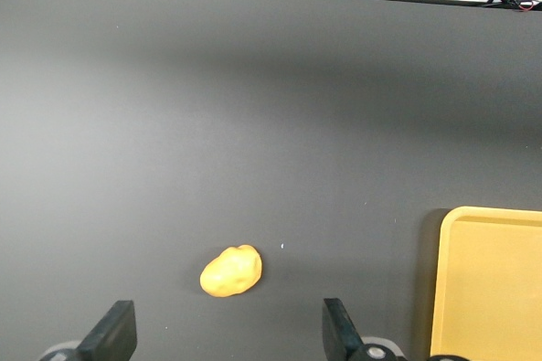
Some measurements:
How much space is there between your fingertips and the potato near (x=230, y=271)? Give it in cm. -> 33.6cm.
